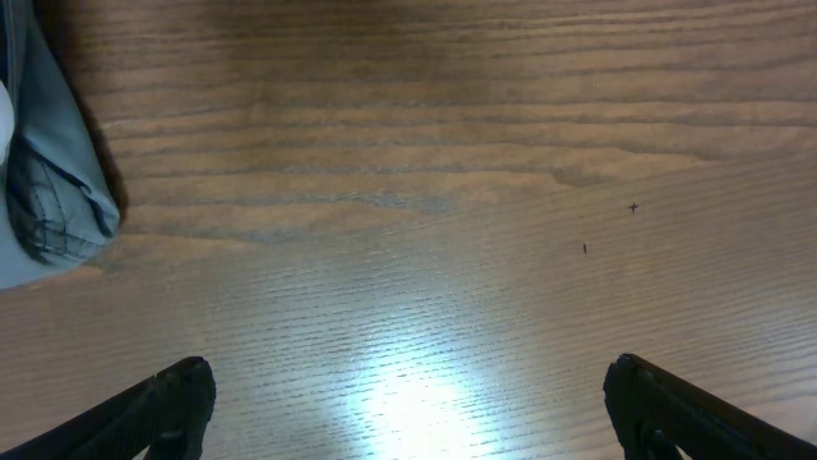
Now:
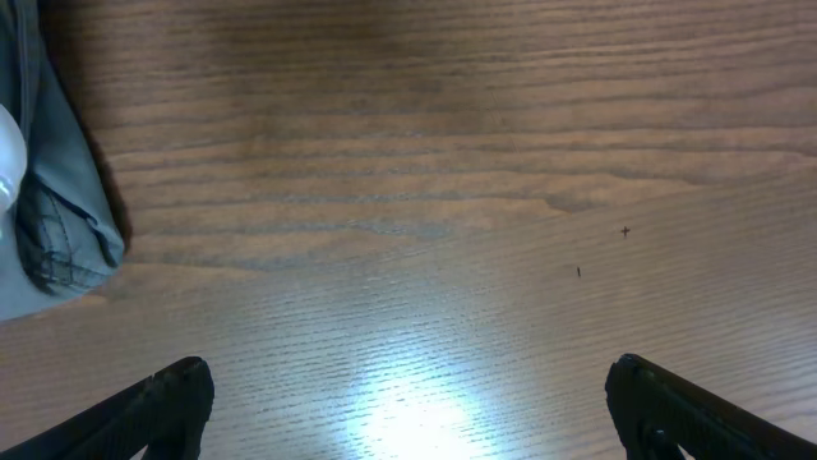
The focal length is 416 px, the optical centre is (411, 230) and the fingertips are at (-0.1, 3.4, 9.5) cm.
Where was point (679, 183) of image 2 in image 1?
[690, 158]
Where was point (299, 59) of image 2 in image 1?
[299, 23]
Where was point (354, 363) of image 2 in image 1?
[355, 338]
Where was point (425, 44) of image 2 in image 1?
[431, 8]
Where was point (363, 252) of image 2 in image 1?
[364, 225]
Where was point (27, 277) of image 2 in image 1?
[20, 246]
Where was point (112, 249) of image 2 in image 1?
[107, 219]
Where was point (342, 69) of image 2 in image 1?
[344, 35]
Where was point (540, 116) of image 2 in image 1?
[548, 86]
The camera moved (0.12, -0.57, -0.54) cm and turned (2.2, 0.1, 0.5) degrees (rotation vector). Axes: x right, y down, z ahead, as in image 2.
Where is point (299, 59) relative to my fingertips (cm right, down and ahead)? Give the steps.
In image 1: (299, 23)
Lens distortion: small
Without the rotation = (299, 23) rotated by (-2.2, -0.1, -0.5) degrees = (299, 43)
Parallax in y = 43 - 59 = -16 px
Pixels from centre = 43 - 230 = -187 px
Depth = (focal length * move down - pixels from centre * move ahead) / parallax = (416 * (-0.57) - (-187) * (-0.54)) / (-16) = (-237.12 - 100.98) / (-16) = -338.1 / (-16) = 21.1 cm
Right of the camera = (x - centre x) * depth / focal length = (299 - 411) * 21.1 / 416 = -5.7 cm
Down from the camera = (y - centre y) * depth / focal length = (59 - 230) * 21.1 / 416 = -8.7 cm
From the fingertips = (right, down, depth) - fingertips = (-5.7, -8.7, 21.1) - (-0.1, 3.4, 9.5) = (-5.6, -12.1, 11.6) cm
If I closed now, would that point be between the fingertips? no
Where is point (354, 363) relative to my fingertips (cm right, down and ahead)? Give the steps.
In image 1: (355, 338)
Lens distortion: small
Without the rotation = (355, 338) rotated by (-2.2, -0.1, -0.5) degrees = (355, 356)
Parallax in y = 356 - 363 = -7 px, too small to triangulate
Depth ~ 23.3 cm
Right of the camera = (x - centre x) * depth / focal length = (354 - 411) * 23.3 / 416 = -3.2 cm
Down from the camera = (y - centre y) * depth / focal length = (363 - 230) * 23.3 / 416 = 7.4 cm
From the fingertips = (right, down, depth) - fingertips = (-3.2, 7.4, 23.3) - (-0.1, 3.4, 9.5) = (-3.1, 4.0, 13.8) cm
If I closed now, would that point be between the fingertips? no
